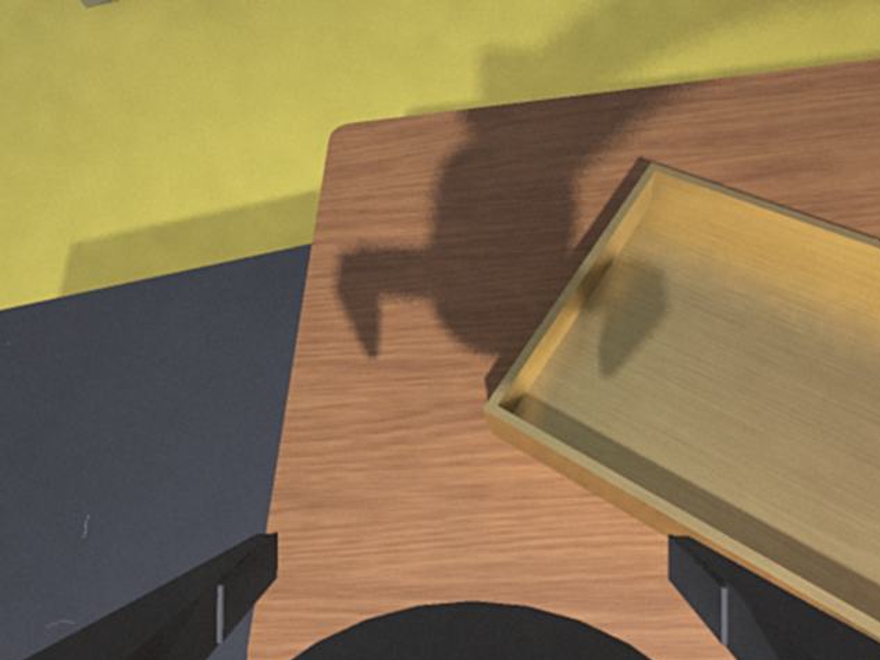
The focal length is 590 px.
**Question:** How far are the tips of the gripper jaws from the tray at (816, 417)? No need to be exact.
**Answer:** 0.21 m

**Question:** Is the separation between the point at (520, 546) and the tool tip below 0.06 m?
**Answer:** no

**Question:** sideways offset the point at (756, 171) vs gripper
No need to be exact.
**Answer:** 0.17 m to the right

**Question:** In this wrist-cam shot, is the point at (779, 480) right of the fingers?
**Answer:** yes

